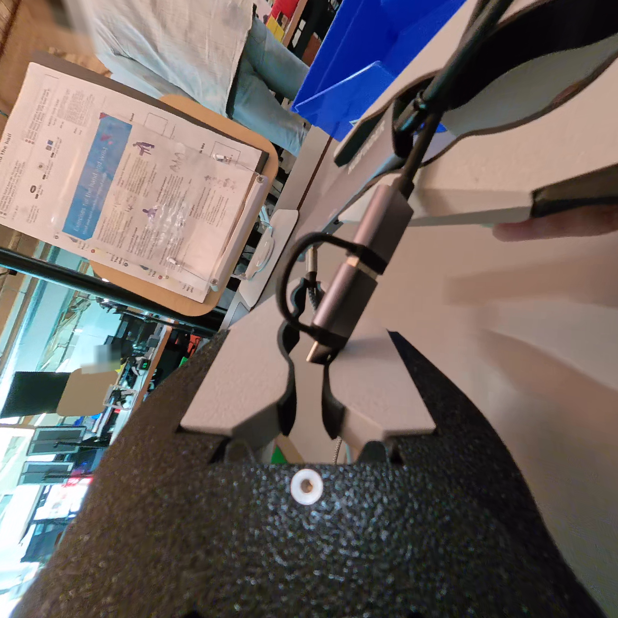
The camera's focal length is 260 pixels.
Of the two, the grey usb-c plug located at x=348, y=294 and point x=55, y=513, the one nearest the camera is the grey usb-c plug located at x=348, y=294.
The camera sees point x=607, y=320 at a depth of 0.13 m.
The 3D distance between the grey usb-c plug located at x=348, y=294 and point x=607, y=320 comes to 0.15 m.
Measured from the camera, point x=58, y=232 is 0.45 m away.
